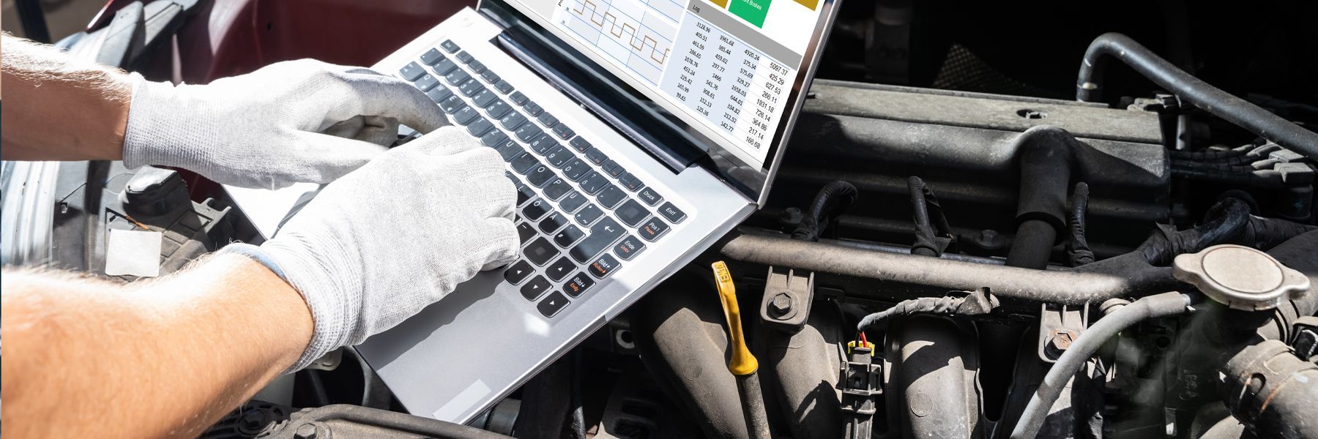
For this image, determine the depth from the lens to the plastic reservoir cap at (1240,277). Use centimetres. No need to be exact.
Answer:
Approx. 62 cm.
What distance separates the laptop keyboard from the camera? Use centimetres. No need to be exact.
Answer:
Approx. 83 cm.
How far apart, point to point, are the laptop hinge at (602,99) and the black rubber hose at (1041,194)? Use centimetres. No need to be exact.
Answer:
Approx. 34 cm.
